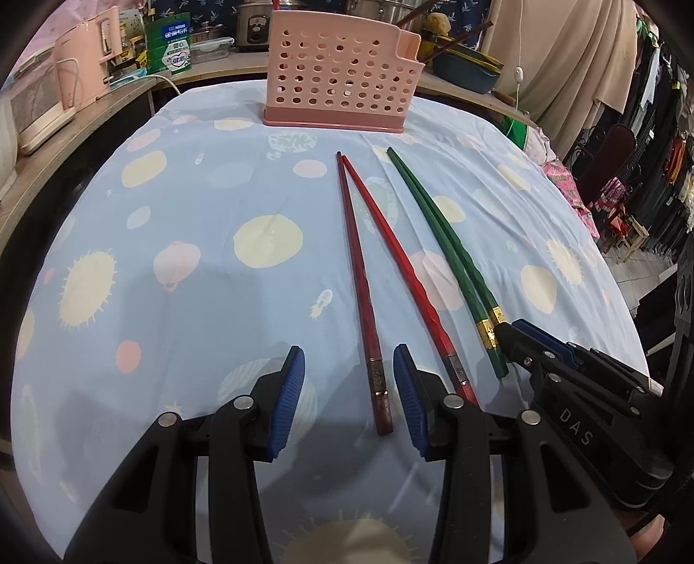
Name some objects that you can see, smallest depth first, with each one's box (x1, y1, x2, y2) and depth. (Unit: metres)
dark red chopstick: [337, 152, 393, 436]; 0.125 m
dark red chopstick: [341, 155, 478, 405]; 0.133 m
green chopstick: [387, 148, 508, 378]; 0.166 m
pink plastic basket: [263, 10, 424, 133]; 0.222 m
dark blue bowl: [432, 52, 500, 94]; 0.552 m

